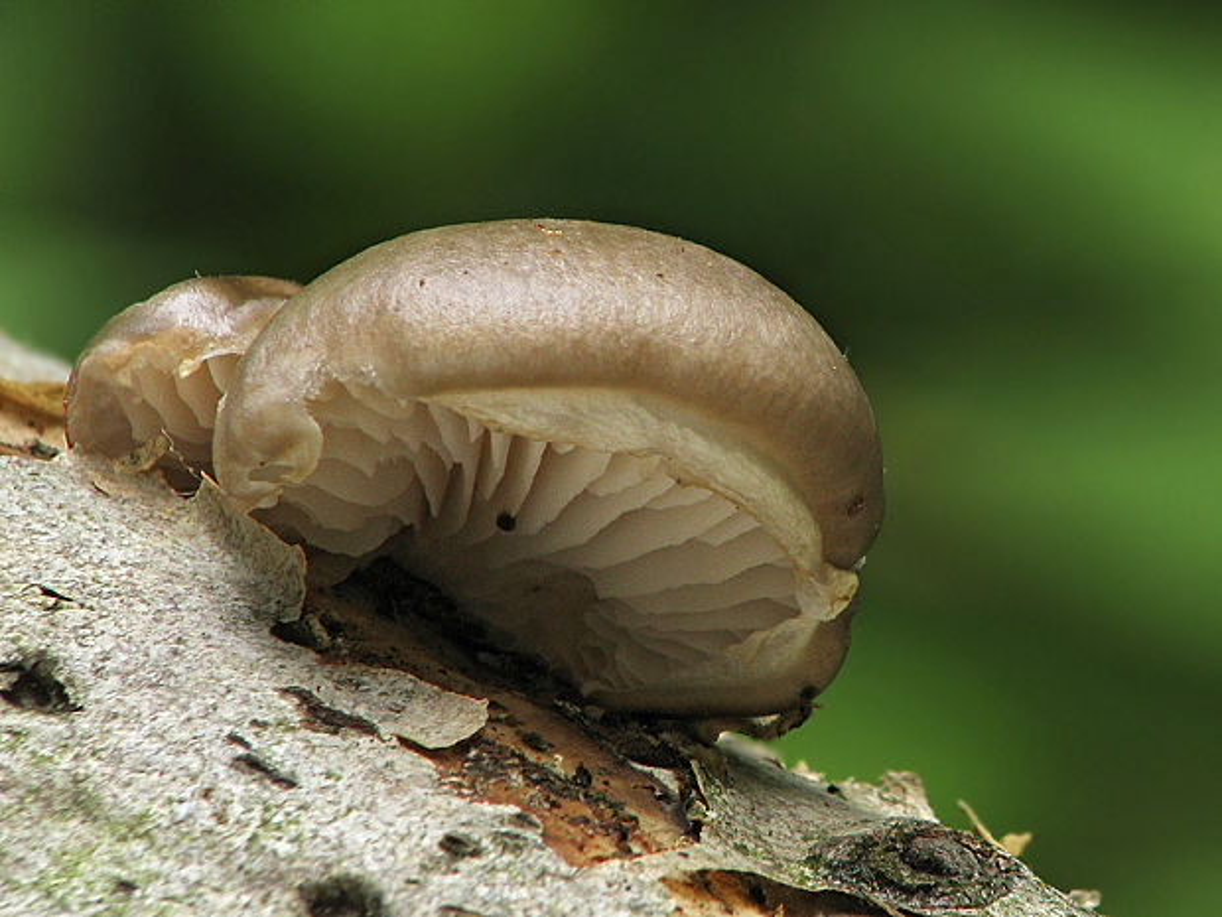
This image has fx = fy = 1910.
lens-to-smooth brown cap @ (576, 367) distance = 12.1 centimeters
